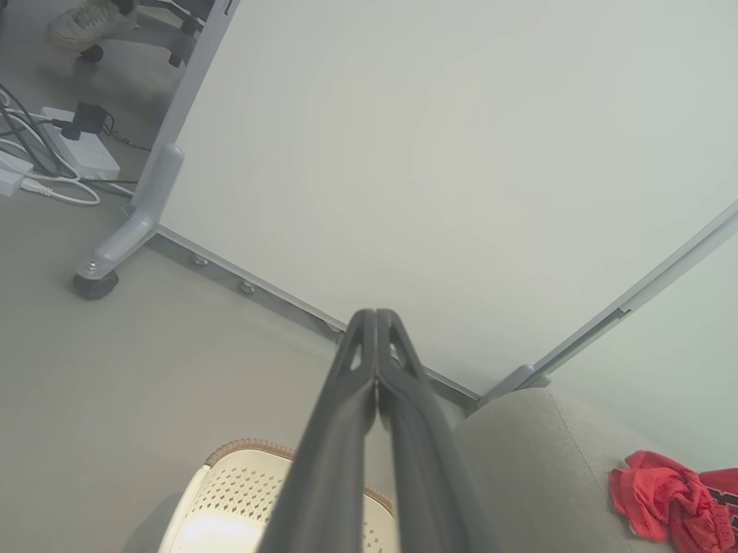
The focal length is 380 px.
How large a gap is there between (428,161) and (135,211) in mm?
565

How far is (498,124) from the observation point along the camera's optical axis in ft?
2.18

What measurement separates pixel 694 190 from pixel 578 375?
21.36 inches

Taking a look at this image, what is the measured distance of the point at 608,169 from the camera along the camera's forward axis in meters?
0.71

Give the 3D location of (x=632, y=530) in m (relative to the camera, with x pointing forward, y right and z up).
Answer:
(0.436, 0.338, -0.326)

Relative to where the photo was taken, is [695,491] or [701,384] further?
[701,384]

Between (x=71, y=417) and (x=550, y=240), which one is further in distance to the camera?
(x=550, y=240)

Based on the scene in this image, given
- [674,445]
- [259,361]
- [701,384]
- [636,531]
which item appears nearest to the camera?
[636,531]

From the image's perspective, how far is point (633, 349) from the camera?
962mm

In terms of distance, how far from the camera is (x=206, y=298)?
2.665 ft

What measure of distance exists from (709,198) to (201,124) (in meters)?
1.00

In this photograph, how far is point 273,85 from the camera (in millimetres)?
636

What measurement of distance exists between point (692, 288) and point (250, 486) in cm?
104.2

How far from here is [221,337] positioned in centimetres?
75.7

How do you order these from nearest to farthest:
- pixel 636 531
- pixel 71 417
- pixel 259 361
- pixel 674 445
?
pixel 636 531 → pixel 71 417 → pixel 259 361 → pixel 674 445

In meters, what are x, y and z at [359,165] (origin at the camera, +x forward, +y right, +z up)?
(0.705, -0.015, 0.205)

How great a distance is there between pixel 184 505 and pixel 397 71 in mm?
655

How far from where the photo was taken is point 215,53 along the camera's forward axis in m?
0.61

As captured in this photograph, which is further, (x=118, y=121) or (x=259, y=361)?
(x=118, y=121)

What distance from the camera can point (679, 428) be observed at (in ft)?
3.77

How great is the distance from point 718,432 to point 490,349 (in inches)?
38.16

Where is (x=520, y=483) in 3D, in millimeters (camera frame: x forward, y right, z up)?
(566, 243, -330)

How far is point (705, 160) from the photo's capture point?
69.1 centimetres
